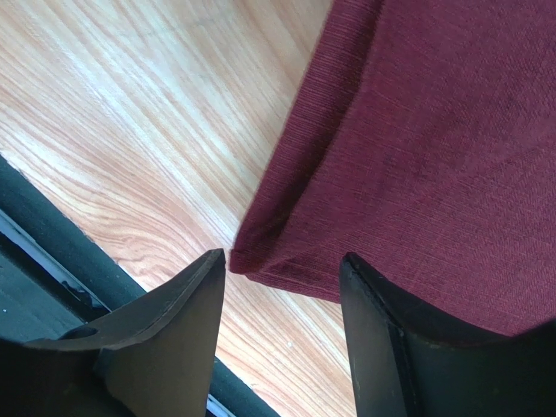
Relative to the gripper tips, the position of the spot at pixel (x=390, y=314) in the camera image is lower.
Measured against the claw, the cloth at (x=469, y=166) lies right.
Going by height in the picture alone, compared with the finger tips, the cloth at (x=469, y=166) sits higher.
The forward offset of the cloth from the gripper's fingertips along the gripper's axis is 4.0 cm.
